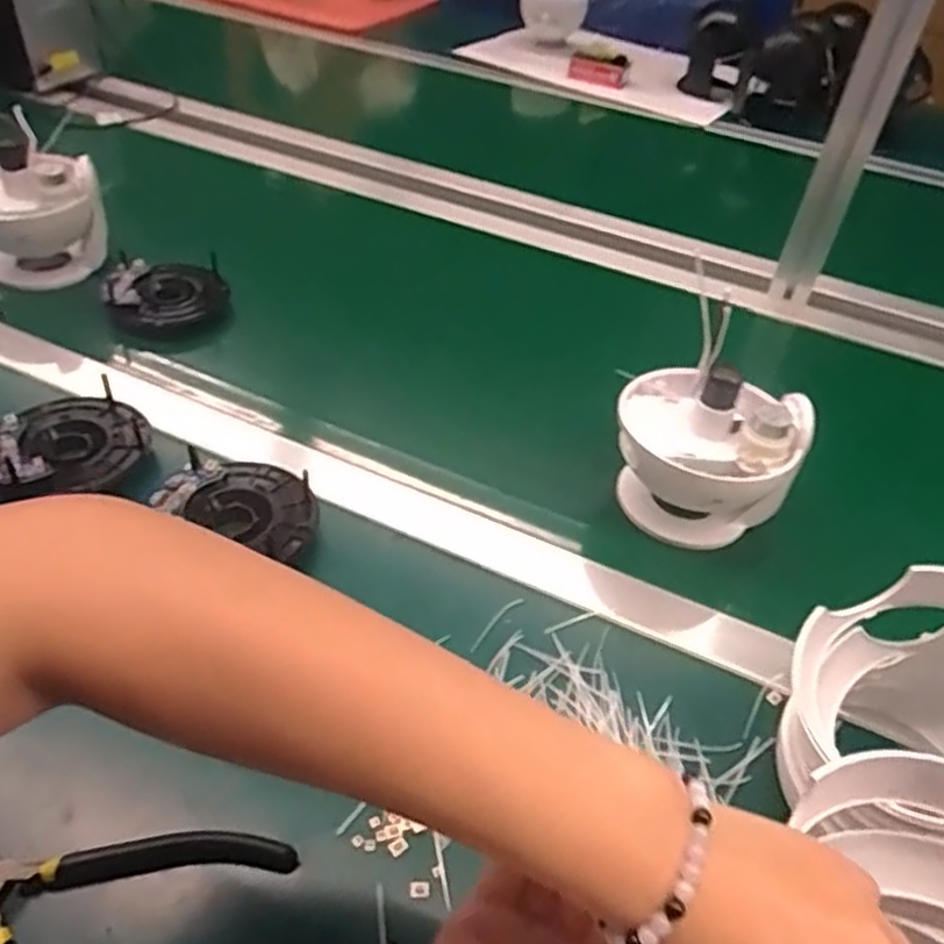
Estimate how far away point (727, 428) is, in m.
0.476
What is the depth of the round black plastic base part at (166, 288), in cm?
66.9
